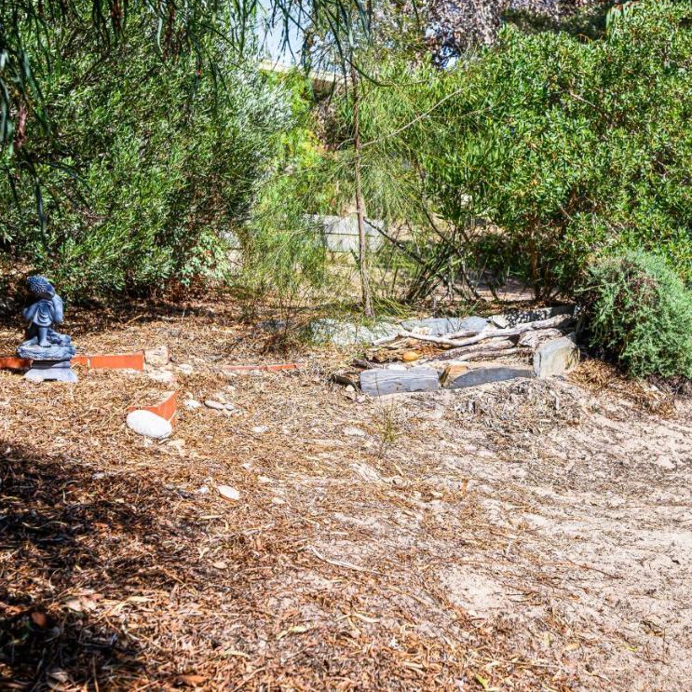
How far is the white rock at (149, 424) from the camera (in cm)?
412.1
